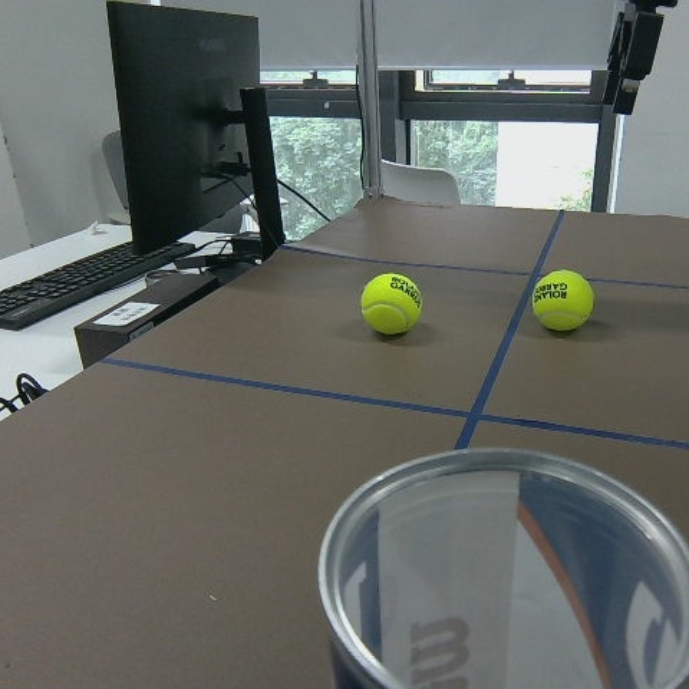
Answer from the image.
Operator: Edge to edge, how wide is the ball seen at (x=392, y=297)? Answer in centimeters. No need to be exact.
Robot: about 7 cm
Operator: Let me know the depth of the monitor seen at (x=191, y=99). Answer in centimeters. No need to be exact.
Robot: about 99 cm
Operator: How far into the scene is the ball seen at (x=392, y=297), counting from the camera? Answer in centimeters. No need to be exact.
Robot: about 72 cm
